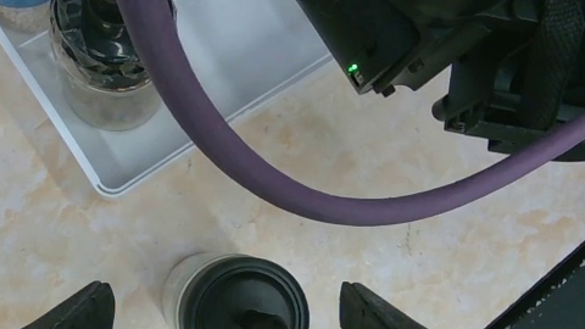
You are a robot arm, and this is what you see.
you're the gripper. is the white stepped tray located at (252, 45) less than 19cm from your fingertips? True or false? False
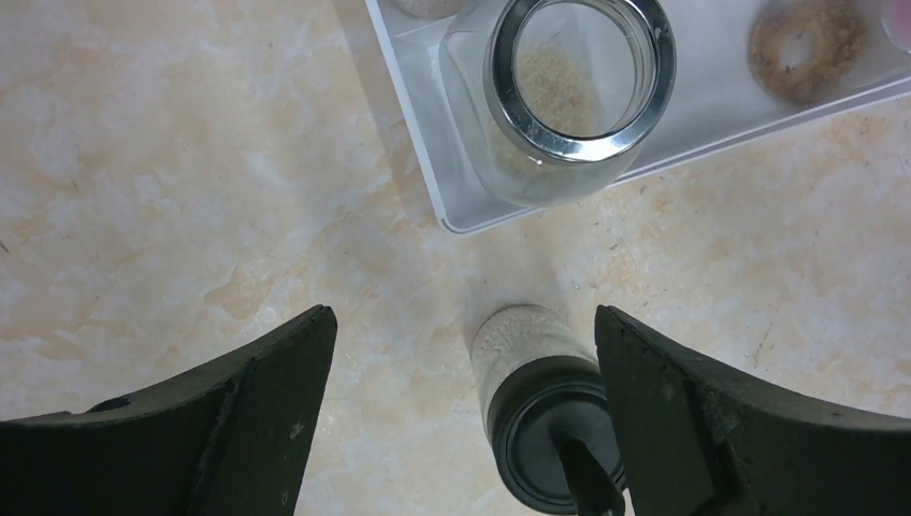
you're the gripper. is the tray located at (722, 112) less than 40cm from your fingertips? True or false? True
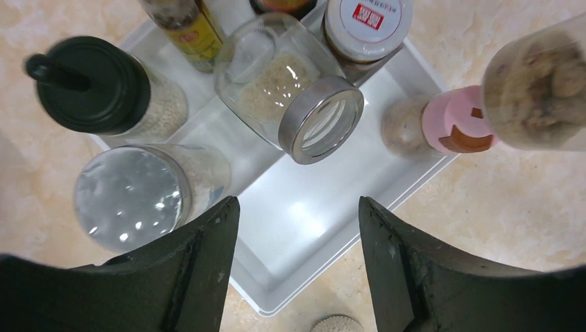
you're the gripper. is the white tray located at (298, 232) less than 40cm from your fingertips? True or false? True
